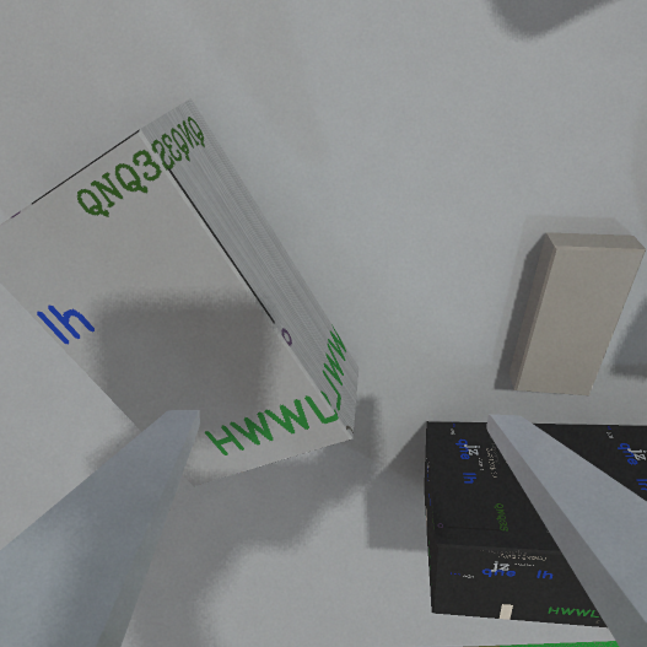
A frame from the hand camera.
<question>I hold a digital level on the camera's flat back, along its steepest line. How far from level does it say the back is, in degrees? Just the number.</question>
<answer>34</answer>
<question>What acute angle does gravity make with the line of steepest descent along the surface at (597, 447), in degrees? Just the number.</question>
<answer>0</answer>
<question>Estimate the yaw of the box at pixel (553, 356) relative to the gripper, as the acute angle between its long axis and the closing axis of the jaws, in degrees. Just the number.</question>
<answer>88</answer>
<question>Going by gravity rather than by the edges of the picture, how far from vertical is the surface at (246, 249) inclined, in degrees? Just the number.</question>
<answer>0</answer>
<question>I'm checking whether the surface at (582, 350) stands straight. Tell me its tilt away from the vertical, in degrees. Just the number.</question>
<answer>90</answer>
